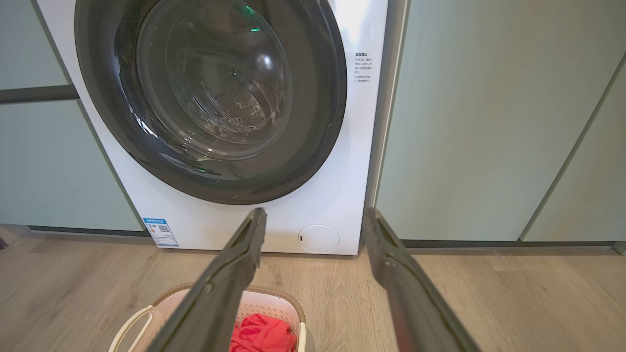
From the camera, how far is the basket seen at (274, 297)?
In camera coordinates, the basket seen at (274, 297) has a depth of 45.5 centimeters.
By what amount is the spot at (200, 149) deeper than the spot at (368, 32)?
The depth gap between the spot at (368, 32) and the farther spot at (200, 149) is 13.2 centimeters.
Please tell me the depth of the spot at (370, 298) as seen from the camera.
Relative to the camera, the spot at (370, 298) sits at a depth of 59.9 centimeters.
